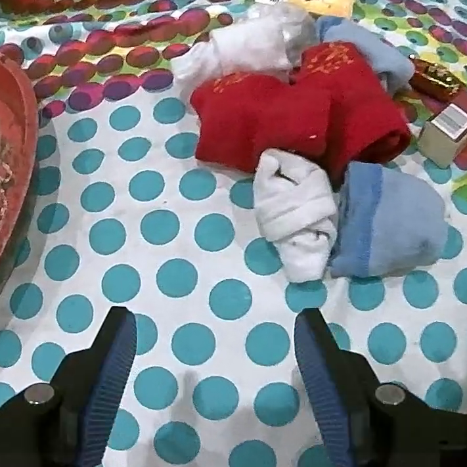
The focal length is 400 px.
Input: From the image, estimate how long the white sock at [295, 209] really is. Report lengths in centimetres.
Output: 7.2cm
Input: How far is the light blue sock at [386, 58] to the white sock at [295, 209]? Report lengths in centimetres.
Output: 14.3cm
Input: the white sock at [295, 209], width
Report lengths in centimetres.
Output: 4.4cm
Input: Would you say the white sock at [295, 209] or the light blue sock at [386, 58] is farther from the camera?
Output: The light blue sock
